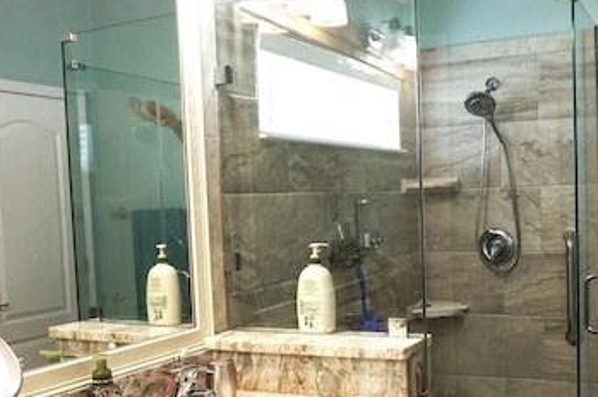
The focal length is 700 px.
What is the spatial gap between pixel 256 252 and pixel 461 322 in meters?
0.84

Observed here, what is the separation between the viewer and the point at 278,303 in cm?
223

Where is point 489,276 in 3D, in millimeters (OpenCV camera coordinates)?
(752, 307, 2675)

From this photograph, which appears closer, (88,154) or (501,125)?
(88,154)

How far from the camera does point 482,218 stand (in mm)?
2660

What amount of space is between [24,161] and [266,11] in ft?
3.20

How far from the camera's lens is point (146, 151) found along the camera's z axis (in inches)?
82.2

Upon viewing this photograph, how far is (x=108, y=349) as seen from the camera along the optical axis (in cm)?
187

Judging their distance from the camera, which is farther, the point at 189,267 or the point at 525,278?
the point at 525,278

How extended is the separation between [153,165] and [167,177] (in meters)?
0.06

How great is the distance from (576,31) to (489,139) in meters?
0.51

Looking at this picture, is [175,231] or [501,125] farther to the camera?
[501,125]

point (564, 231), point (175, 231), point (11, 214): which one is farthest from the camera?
point (564, 231)

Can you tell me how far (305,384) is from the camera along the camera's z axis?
6.62ft

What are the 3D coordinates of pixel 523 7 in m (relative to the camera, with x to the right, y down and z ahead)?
(0.88, -0.75, 2.70)

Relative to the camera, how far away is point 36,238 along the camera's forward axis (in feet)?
5.54

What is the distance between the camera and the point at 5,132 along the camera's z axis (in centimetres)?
163

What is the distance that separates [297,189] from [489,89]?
964 millimetres

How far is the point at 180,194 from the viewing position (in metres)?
2.17

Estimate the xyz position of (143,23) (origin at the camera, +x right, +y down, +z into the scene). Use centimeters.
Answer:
(-43, -49, 208)

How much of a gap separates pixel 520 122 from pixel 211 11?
124cm

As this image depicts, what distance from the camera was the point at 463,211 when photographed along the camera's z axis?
2.62 metres

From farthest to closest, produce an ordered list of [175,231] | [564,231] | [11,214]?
1. [564,231]
2. [175,231]
3. [11,214]
